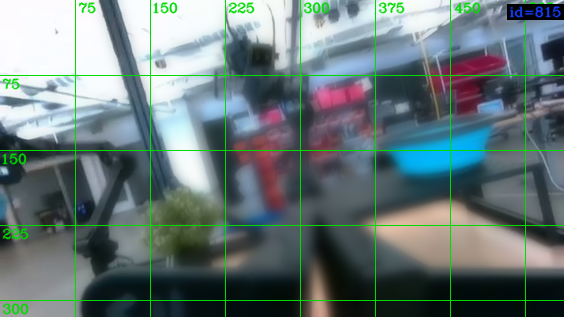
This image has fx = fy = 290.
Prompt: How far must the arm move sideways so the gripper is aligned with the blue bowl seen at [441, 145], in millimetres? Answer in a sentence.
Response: The left/right displacement of the blue bowl seen at [441, 145] relative to the tool tip is 240 millimetres to the right.

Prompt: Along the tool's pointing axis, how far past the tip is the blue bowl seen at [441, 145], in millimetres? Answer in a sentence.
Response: Counting only the direction the gripper points, the blue bowl seen at [441, 145] is ahead of the jaw tips by 335 millimetres.

